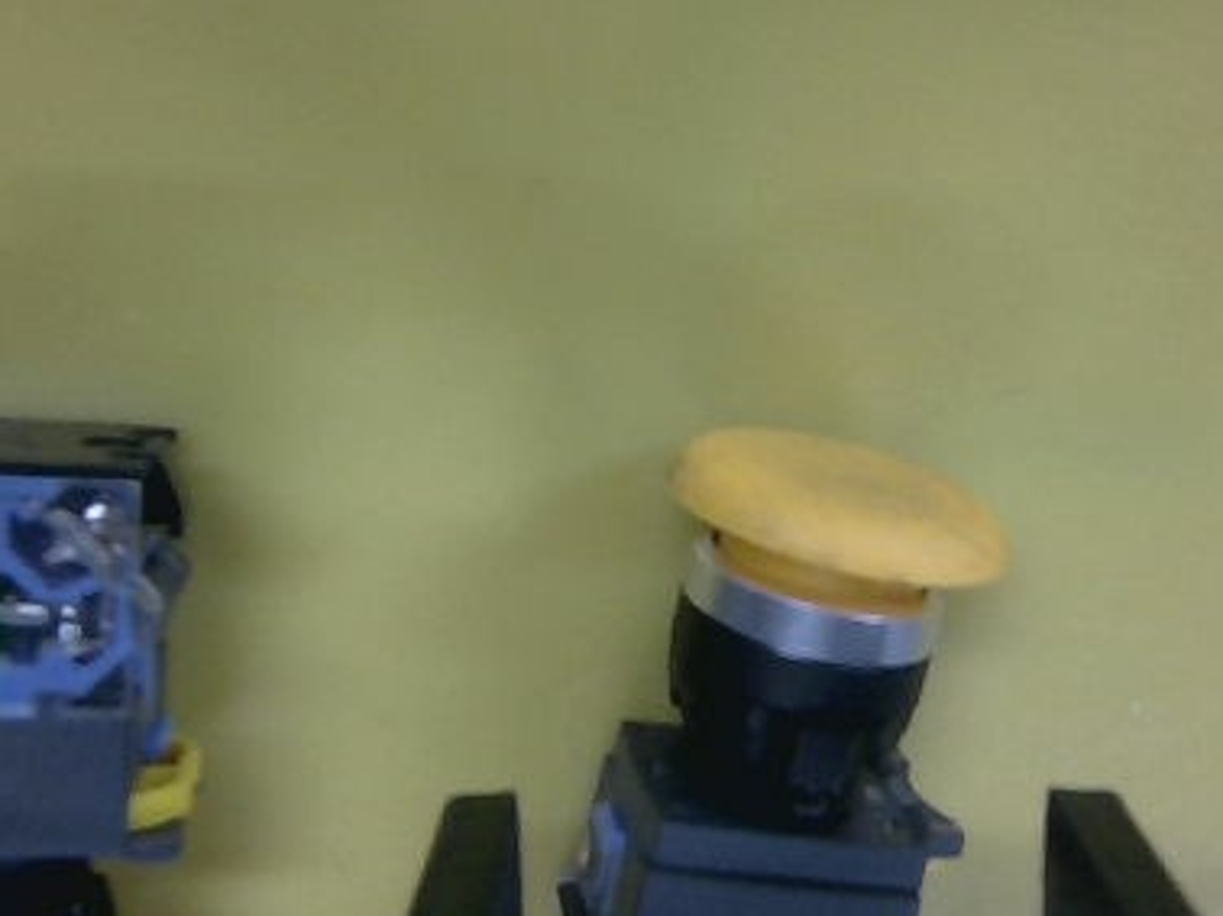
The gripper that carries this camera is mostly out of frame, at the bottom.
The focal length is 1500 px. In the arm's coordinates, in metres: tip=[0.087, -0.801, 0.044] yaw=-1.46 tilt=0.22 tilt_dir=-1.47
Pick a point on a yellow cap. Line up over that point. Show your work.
Yellow cap: pixel (826, 519)
Where the gripper would land: (773, 869)
Gap right in the image ≈ 0.008 m
Gap up in the image ≈ 0.037 m
Image right, in the arm's axes = (cos(yaw), sin(yaw)) = (cos(-1.46), sin(-1.46)) = (0.111, -0.994)
Image up, in the arm's axes = (-sin(yaw), cos(yaw)) = (0.994, 0.111)
Move = gap right × image right + gap up × image up = 0.008 × (0.111, -0.994) + 0.037 × (0.994, 0.111) = (0.038, -0.004) m
Target = tip + move = (0.087, -0.801) + (0.038, -0.004) = (0.125, -0.805) m
Distance to move = √(0.038² + (-0.004)²) = 0.038 m
Lined up before the move (within 0.02 m)? 0.038 ≥ 0.02, so no
